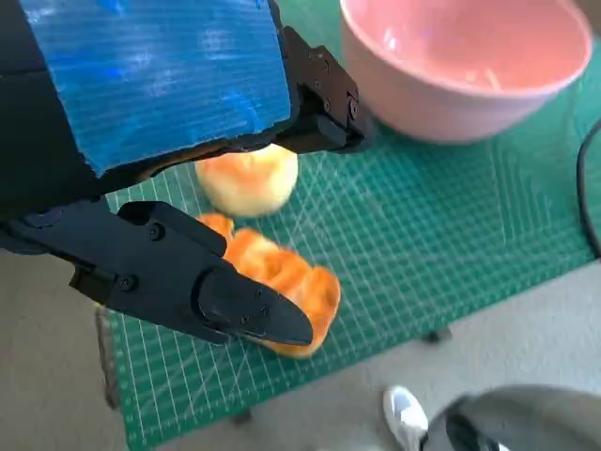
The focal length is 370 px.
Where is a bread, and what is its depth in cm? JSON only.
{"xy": [251, 183], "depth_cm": 26.9}
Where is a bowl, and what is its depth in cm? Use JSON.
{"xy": [449, 70], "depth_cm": 39.1}
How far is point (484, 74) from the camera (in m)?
0.373
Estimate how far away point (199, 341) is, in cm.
23.9
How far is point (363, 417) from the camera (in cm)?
87.7
